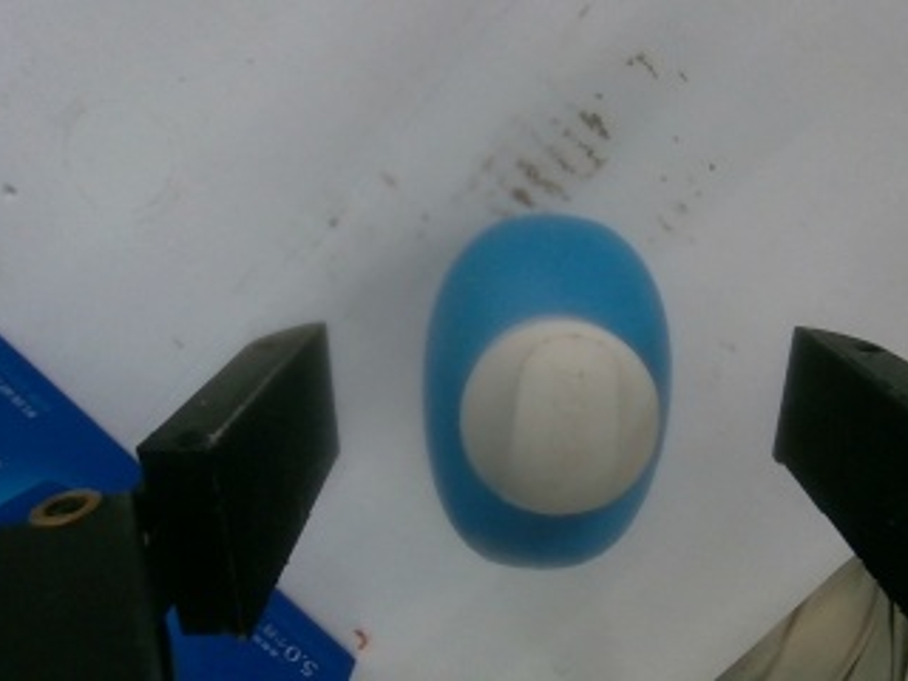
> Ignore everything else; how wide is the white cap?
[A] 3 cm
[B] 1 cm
A
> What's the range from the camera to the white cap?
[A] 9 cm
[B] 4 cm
A
